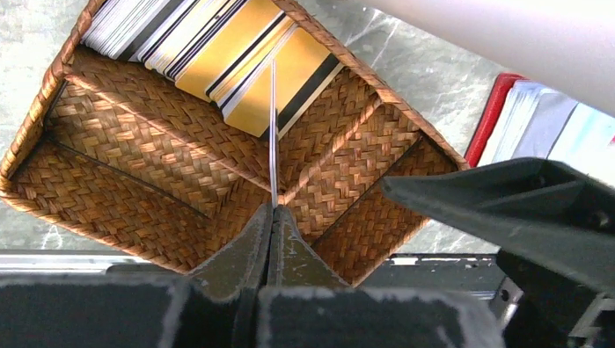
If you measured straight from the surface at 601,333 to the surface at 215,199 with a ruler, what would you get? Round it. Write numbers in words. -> eleven inches
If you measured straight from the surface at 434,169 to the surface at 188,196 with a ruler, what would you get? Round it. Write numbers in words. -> eight inches
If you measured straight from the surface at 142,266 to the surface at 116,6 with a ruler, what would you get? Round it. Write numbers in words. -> ten inches
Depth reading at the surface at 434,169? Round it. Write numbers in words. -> thirteen inches
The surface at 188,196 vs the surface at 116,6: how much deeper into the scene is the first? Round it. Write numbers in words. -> five inches
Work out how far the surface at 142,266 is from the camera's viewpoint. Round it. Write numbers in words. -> fourteen inches
